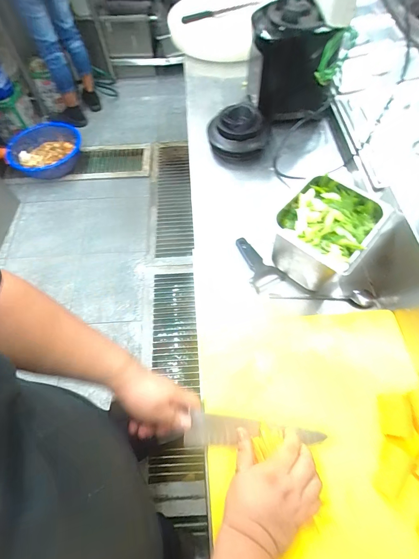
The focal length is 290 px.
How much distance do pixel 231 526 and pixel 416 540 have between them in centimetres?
24.4

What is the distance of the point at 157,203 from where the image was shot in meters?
1.867

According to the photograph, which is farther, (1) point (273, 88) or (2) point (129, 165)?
(2) point (129, 165)

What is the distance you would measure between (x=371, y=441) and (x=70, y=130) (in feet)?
8.202

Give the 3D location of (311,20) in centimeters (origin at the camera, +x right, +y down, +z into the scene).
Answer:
(24.5, -62.4, 70.7)

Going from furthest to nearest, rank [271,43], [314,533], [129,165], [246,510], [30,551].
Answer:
[129,165]
[271,43]
[314,533]
[246,510]
[30,551]

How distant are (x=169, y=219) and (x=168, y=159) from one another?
2.117 ft

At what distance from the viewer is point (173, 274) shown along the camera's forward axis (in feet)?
5.184

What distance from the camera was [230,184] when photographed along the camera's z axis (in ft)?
2.623

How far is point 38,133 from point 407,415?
2.634 metres

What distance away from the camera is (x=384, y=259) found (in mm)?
680

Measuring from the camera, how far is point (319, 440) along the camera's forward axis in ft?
1.465

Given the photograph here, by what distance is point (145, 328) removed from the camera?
1443mm

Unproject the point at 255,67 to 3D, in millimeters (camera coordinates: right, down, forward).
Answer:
(126, -580, 804)

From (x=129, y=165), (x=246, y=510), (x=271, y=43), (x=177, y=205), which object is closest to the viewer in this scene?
(x=246, y=510)

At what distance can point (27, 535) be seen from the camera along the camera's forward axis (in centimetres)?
19.1

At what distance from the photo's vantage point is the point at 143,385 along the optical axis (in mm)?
418

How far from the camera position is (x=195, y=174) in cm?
77.0

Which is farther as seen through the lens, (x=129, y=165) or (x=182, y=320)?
(x=129, y=165)

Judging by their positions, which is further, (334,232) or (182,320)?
(182,320)

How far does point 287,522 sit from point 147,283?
1300mm

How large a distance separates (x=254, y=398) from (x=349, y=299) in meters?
0.284

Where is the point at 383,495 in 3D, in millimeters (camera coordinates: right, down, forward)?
(237, 295, 401)
